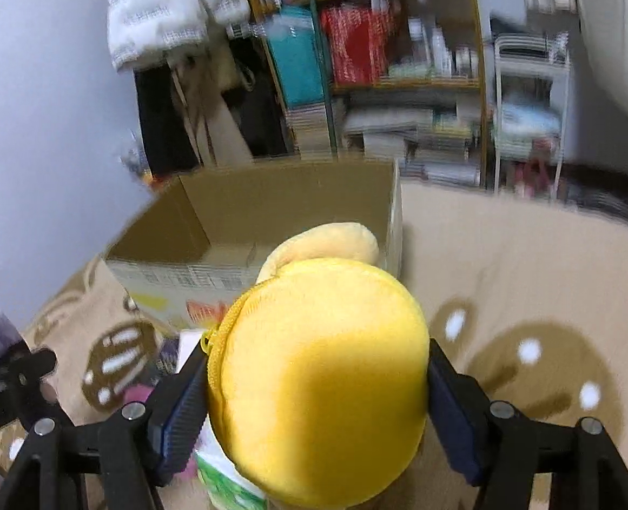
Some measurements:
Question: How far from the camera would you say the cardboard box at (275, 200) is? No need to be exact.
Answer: 34 centimeters

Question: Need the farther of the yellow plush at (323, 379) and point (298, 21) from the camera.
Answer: Point (298, 21)

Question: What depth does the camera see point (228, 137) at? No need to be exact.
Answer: 115 centimeters

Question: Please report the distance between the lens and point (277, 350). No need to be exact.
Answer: 10 centimeters

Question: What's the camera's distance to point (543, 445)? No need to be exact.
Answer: 6 centimeters

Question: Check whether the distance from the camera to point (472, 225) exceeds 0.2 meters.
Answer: Yes

